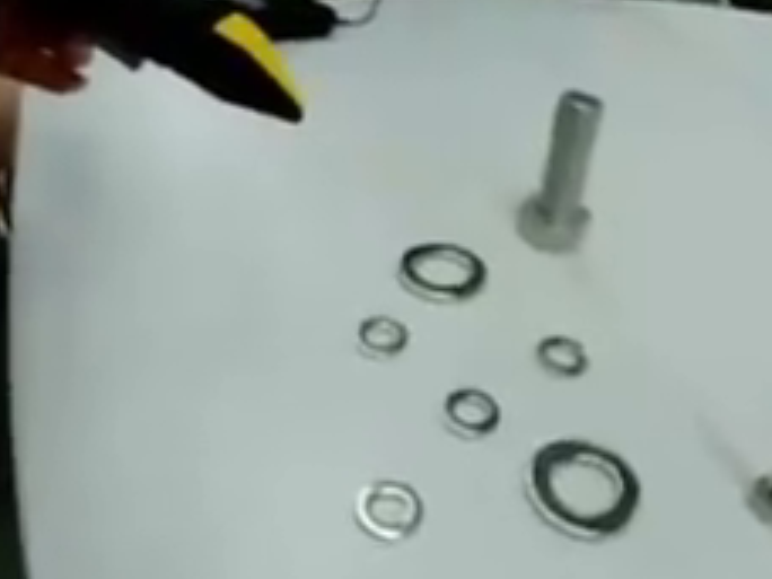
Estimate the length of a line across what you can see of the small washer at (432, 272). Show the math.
True span ≈ 3.4 cm
Opposite edges: (401, 272), (485, 272)
Span in the image = 485 - 401 = 84 px
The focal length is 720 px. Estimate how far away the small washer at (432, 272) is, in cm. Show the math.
Depth = focal length × true span / span in the image = 720 × 3.4 / 84 = 29.1 cm
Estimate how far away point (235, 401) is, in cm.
22.5
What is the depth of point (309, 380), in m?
0.235
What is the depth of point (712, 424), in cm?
24.0
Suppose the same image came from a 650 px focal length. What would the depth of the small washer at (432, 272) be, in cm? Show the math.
Depth = focal length × true span / span in the image = 650 × 3.4 / 84 = 26.3 cm
